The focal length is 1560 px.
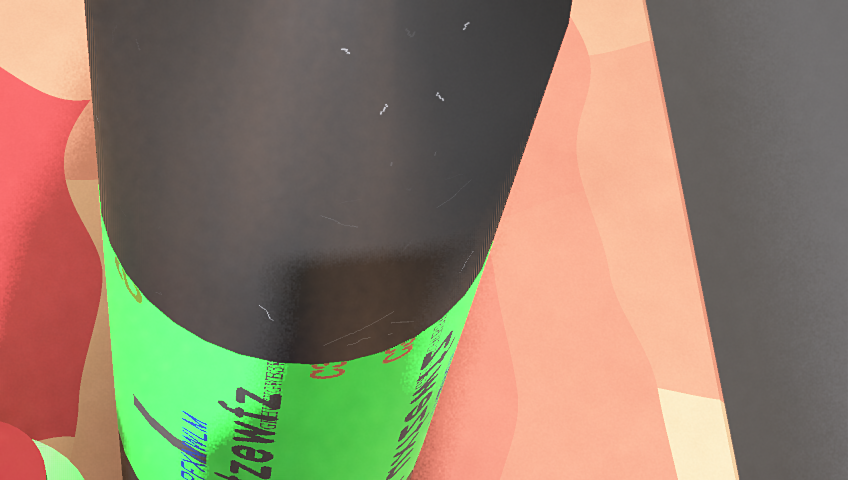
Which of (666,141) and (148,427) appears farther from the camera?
(666,141)

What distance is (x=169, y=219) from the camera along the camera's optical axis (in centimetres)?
28.8

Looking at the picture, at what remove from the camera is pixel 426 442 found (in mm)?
485

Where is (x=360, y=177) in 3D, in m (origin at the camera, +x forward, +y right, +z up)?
(0.261, -0.011, 0.010)

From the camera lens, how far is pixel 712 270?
49.68 inches

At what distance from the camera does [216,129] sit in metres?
0.26

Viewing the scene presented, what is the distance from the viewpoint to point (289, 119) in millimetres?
251

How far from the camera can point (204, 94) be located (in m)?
0.25

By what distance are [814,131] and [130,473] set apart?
1.02 meters

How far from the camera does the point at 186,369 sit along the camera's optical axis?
0.34 m

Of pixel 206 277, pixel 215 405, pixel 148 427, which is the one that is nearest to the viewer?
pixel 206 277

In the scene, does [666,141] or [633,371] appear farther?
[666,141]

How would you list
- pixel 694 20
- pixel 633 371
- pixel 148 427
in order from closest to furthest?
pixel 148 427
pixel 633 371
pixel 694 20

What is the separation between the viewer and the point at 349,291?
11.67 inches

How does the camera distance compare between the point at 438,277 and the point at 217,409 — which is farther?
the point at 217,409

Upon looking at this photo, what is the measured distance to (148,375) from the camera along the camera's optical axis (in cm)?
35.6

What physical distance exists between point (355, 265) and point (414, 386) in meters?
0.08

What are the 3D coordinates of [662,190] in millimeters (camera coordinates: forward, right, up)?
(546, 84, 17)

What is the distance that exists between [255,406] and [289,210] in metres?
0.08

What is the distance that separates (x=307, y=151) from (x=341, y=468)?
0.14 metres

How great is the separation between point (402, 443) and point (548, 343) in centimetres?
12.9

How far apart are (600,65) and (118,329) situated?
0.864ft

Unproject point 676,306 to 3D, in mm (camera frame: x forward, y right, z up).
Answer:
(522, 85, -22)
